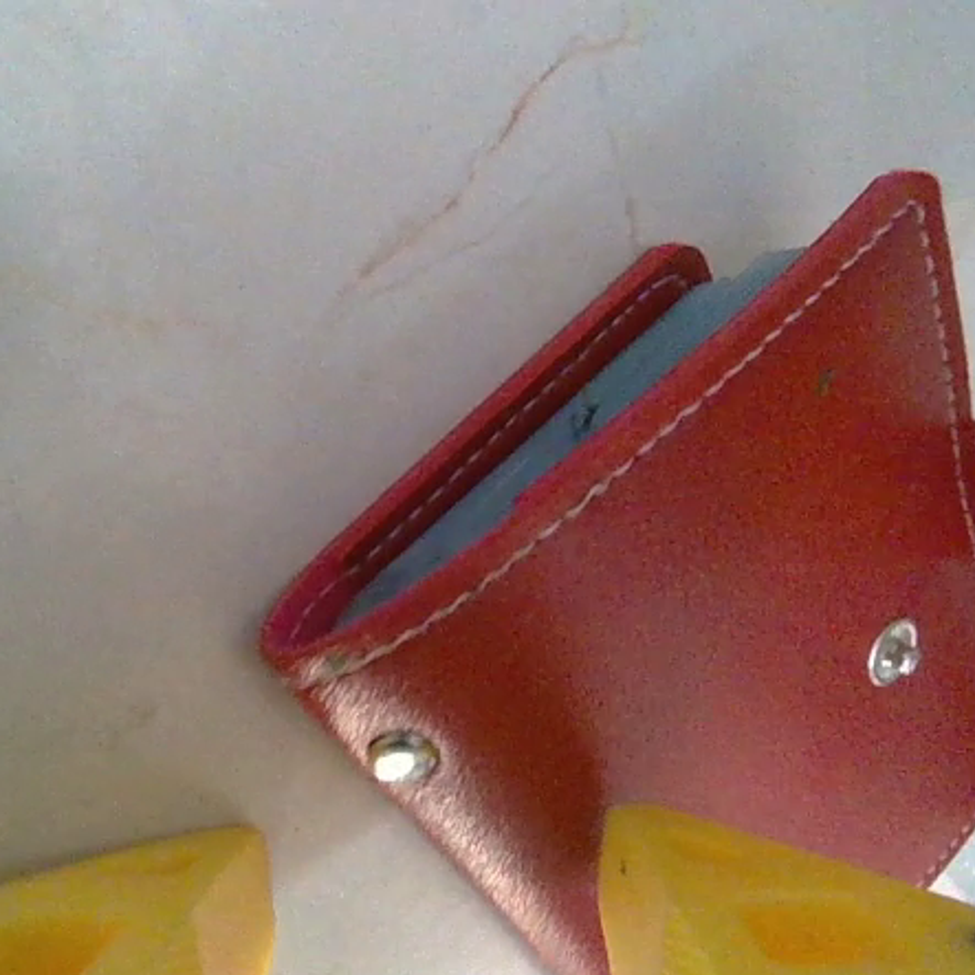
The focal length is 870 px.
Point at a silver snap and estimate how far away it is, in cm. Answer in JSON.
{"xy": [894, 654], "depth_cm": 11.2}
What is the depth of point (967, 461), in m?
0.11
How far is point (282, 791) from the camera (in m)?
0.09
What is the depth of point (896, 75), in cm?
12.0
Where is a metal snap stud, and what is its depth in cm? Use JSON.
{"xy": [401, 758], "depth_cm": 8.2}
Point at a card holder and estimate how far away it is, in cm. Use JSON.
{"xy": [689, 621], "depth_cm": 9.2}
